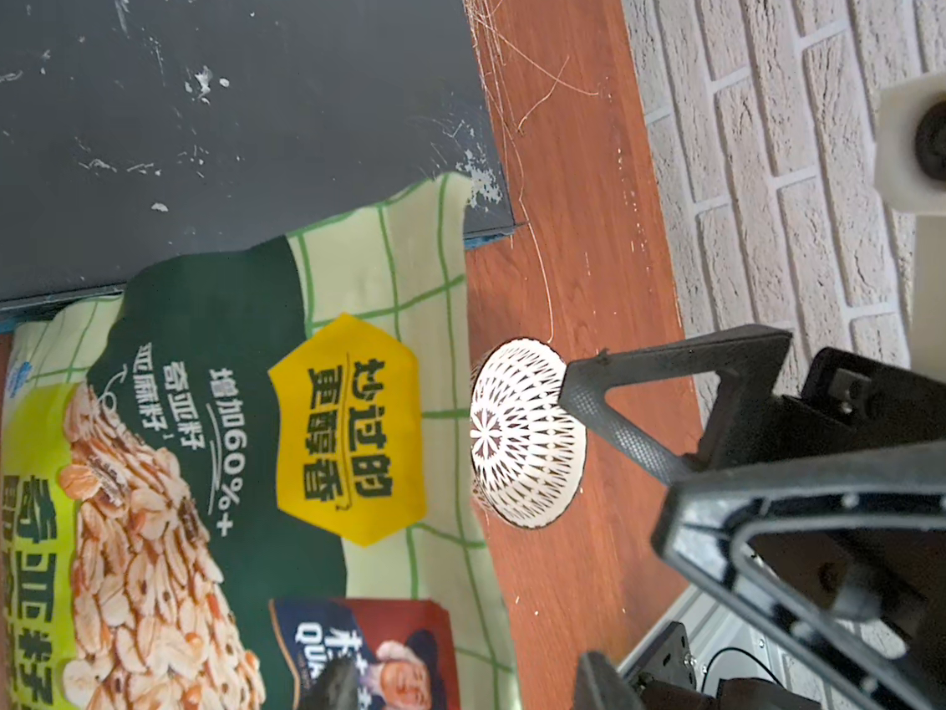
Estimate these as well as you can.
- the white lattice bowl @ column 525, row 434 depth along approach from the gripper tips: 27.7 centimeters
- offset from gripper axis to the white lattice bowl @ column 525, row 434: 3.9 centimeters right, then 14.5 centimeters down
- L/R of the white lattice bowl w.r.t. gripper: right
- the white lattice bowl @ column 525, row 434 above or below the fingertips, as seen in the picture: above
